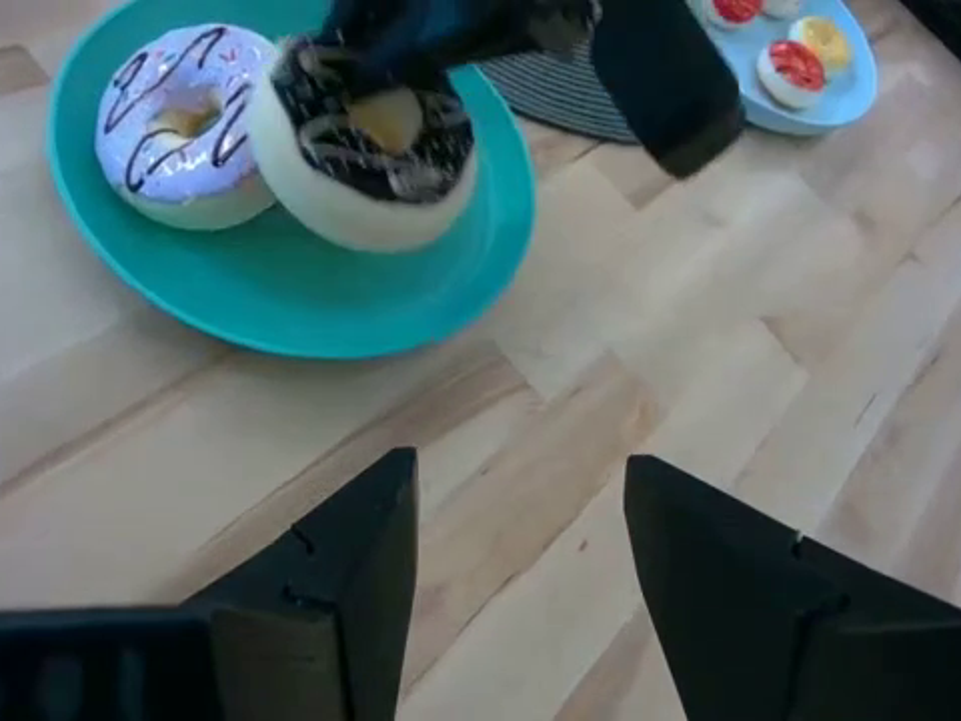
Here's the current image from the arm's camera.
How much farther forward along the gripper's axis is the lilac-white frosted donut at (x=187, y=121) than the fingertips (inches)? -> about 6.7 in
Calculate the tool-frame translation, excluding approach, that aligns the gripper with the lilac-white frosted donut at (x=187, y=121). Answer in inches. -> left 4.8 in, then up 2.4 in
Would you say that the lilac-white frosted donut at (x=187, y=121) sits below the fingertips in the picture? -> no
